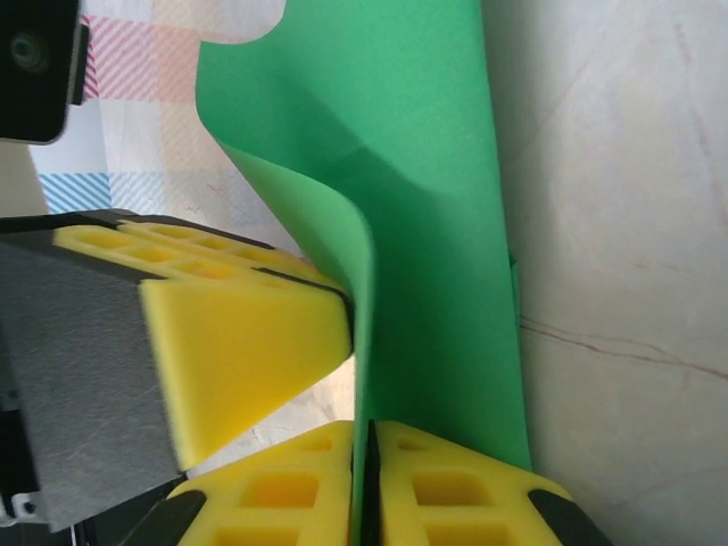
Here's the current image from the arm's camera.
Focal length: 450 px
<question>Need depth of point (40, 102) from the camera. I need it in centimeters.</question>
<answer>11 centimeters</answer>
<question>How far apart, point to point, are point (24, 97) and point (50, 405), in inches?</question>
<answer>3 inches</answer>
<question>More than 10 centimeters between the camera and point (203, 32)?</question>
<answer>yes</answer>
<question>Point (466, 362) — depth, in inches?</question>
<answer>3 inches</answer>
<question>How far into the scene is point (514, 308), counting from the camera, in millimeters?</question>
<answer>68 millimeters</answer>
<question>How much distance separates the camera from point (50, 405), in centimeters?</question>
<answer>8 centimeters</answer>
